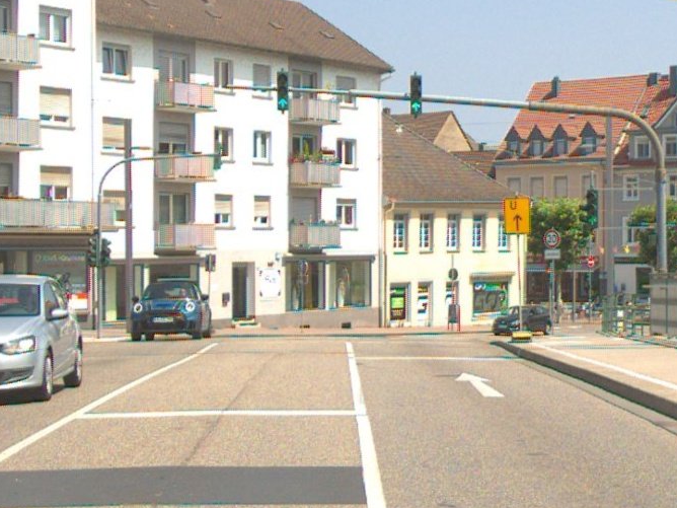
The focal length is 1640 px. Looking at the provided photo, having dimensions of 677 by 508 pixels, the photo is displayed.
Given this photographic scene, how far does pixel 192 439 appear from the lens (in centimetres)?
1445

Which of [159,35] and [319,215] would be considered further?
[319,215]

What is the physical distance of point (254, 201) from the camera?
74.3m

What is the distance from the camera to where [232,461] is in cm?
1281

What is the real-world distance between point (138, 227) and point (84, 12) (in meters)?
9.01

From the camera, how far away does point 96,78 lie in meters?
64.1

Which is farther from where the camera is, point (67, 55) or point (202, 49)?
point (202, 49)

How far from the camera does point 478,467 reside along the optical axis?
40.7 feet

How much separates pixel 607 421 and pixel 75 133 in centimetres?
4911

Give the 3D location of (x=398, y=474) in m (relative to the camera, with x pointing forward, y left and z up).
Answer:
(12.06, -0.45, -1.54)

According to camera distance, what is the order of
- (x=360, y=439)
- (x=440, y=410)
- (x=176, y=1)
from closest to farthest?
(x=360, y=439), (x=440, y=410), (x=176, y=1)

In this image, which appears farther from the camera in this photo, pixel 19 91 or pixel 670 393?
pixel 19 91

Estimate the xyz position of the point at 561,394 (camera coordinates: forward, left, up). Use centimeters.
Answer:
(1986, -272, -164)

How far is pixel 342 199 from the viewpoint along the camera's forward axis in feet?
263

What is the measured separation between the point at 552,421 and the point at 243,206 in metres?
57.9

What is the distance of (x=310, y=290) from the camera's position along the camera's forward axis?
261 feet

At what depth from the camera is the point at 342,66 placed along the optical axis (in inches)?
3147

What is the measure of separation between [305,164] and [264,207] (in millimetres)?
2840

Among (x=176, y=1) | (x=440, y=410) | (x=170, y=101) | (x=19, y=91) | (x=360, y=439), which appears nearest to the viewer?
(x=360, y=439)

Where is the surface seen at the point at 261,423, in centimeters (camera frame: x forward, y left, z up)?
(1604, 74, -157)

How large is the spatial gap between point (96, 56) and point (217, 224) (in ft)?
36.4

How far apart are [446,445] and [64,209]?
4840 cm

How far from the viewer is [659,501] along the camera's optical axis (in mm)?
10687
